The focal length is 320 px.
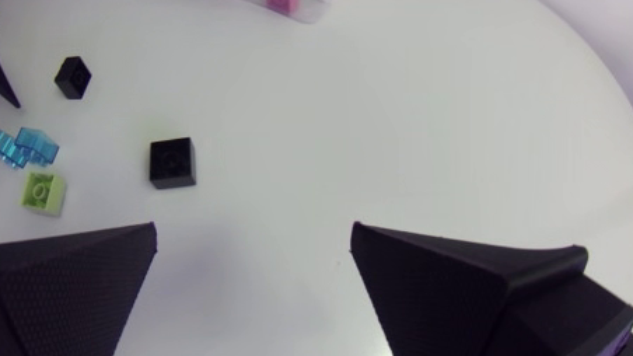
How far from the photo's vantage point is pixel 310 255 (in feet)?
0.728

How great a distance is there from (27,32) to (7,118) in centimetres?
15.9

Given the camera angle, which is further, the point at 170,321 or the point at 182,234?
the point at 182,234

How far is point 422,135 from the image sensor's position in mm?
274

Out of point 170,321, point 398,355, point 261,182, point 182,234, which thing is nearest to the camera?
point 398,355

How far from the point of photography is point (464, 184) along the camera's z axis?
26.1 cm

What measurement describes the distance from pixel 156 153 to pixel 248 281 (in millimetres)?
114

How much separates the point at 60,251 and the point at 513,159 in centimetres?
34.4

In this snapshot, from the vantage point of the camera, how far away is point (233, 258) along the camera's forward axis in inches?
8.38

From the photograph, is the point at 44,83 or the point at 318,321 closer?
the point at 318,321

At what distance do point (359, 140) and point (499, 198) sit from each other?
14.4cm

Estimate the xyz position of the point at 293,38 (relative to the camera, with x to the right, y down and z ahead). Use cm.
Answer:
(-2.0, -14.0, 29.9)

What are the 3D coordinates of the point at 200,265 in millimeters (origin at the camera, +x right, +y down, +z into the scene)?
(-79, 63, 208)

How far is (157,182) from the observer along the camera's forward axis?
20.8cm

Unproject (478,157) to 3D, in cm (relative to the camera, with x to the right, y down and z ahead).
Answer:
(15.4, -1.6, 27.3)

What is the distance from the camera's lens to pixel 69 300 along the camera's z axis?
48mm

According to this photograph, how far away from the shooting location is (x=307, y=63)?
0.288 metres

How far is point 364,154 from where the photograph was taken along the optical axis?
0.258m

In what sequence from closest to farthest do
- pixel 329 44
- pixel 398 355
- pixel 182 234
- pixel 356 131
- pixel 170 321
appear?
1. pixel 398 355
2. pixel 170 321
3. pixel 182 234
4. pixel 356 131
5. pixel 329 44

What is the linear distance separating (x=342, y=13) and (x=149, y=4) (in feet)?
0.759

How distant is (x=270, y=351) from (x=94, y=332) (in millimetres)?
159

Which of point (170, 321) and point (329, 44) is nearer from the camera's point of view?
point (170, 321)

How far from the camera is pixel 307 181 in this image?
24.3 cm
